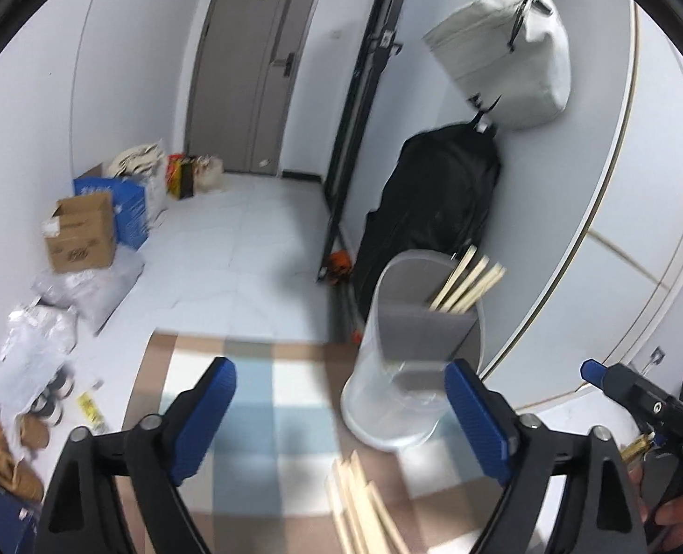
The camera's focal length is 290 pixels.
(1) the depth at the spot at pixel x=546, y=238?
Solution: Estimated at 34.8 centimetres.
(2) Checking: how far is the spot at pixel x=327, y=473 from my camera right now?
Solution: 22.8 centimetres from the camera.
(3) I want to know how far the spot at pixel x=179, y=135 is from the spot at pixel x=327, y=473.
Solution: Close to 236.1 centimetres.
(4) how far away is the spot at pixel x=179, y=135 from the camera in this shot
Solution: 177.1 centimetres or so.
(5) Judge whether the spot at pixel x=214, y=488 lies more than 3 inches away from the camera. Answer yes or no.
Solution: yes
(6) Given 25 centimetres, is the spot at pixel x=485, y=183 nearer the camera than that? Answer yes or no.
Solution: no
